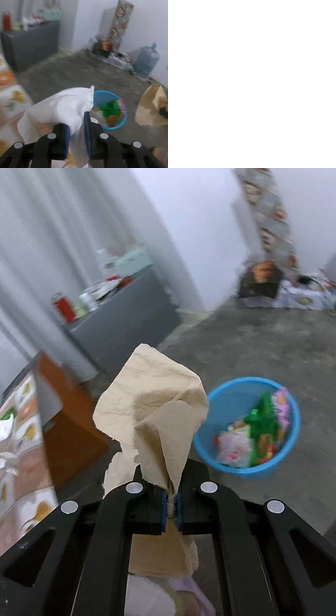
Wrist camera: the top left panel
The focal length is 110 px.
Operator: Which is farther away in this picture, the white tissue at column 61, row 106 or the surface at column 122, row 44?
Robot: The surface at column 122, row 44 is deeper.
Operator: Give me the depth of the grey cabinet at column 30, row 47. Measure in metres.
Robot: Somewhere near 0.844m.
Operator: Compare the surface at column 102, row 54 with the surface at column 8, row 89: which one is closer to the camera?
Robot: The surface at column 8, row 89 is closer.
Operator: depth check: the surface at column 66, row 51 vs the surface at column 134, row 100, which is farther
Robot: The surface at column 66, row 51 is the more distant one.
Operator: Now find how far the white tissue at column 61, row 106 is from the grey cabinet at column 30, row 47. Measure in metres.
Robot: About 0.935m, straight-line.
